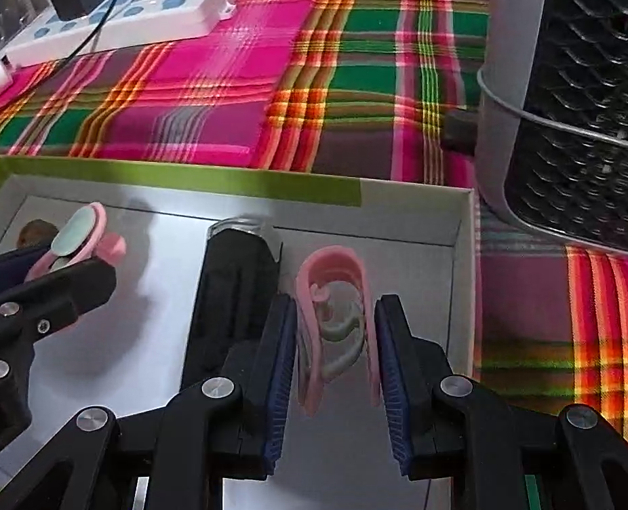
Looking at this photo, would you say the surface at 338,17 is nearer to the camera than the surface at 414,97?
no
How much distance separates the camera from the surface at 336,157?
From where the picture was taken, the surface at 336,157 is about 7.5 inches away.
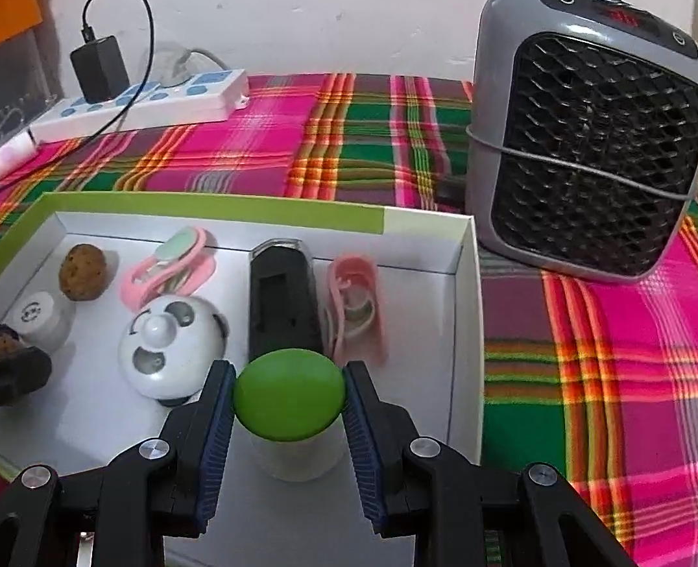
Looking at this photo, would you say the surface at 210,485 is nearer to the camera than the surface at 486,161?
yes
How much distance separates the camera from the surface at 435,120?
From where the picture was taken, the surface at 435,120 is about 12.0 inches away.
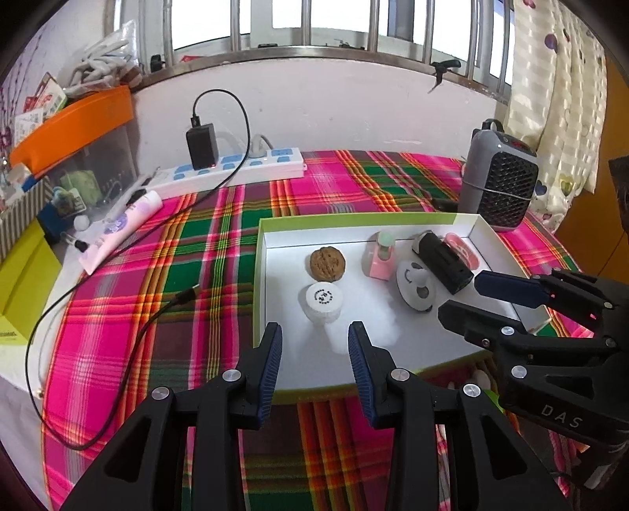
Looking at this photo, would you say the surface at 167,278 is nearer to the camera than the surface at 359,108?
yes
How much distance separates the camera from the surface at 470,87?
From where the picture was taken, the surface at 470,87 is about 15.1 inches away.
